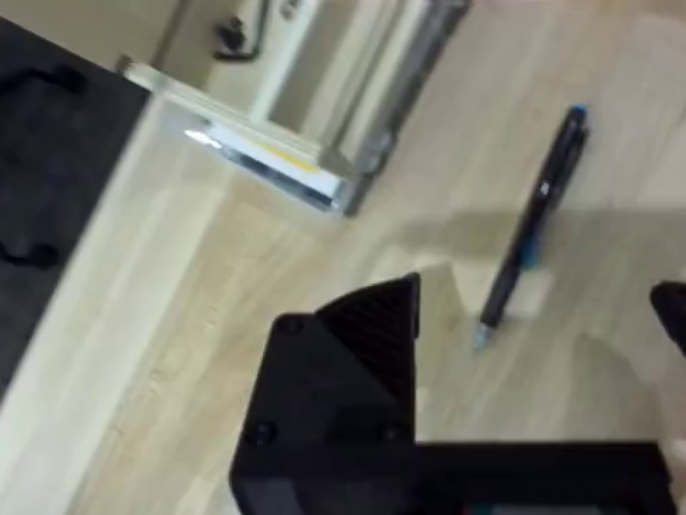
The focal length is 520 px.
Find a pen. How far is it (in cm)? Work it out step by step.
Position in the image: (560, 162)
Edges: (478, 348), (585, 107)
Size in the image = sqrt((585 - 478)^2 + (348 - 107)^2) = 264 px
Actual size: about 14.2 cm
Distance = focal length * actual size / size in the image = 520 * 14.2 / 264 = 28.0 cm
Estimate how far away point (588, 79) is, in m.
0.287
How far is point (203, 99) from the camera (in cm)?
25.8
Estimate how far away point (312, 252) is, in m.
0.320
